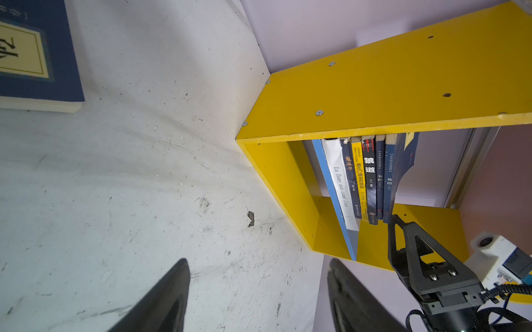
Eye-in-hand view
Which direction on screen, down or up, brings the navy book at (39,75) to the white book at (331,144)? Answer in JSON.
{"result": "down"}
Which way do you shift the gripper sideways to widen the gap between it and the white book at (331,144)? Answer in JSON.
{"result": "left"}
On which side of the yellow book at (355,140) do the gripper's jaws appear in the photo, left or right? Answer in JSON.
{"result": "left"}
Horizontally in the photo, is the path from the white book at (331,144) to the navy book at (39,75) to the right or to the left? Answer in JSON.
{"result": "left"}
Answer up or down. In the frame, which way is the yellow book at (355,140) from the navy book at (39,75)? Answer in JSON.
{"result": "down"}
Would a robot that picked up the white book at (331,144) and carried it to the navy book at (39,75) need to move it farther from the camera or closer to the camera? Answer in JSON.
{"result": "closer"}
